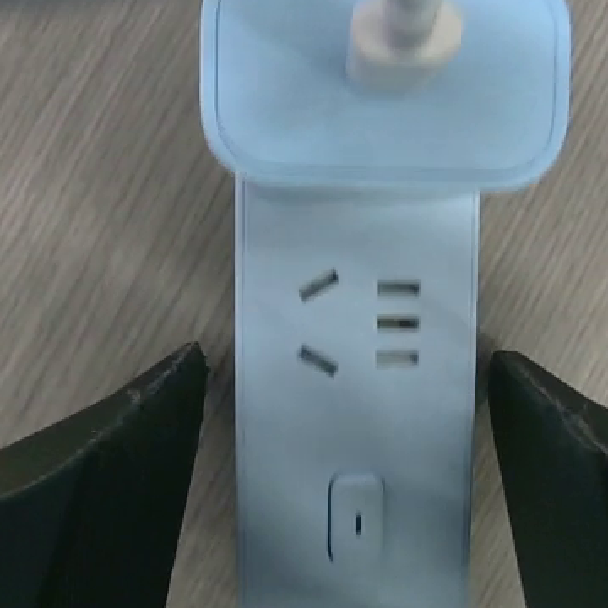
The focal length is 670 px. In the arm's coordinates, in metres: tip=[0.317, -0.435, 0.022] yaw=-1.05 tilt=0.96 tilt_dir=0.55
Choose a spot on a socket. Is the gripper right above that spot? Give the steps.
Socket: at (358, 448)
Where the gripper would land: (353, 363)
Gap right in the picture ≈ 0.002 m
Gap up in the picture ≈ -0.015 m
Picture right, in the arm's axes = (cos(yaw), sin(yaw)) = (cos(-1.05), sin(-1.05)) = (0.498, -0.867)
Picture up, in the arm's axes = (-sin(yaw), cos(yaw)) = (0.867, 0.498)
Move = gap right × picture right + gap up × picture up = 0.002 × (0.498, -0.867) + (-0.015) × (0.867, 0.498) = (-0.012, -0.009) m
Goal = tip + move = (0.317, -0.435) + (-0.012, -0.009) = (0.305, -0.444) m
Distance to move = √((-0.012)² + (-0.009)²) = 0.015 m
Lined up (within 0.02 m)? 0.015 < 0.02, so yes
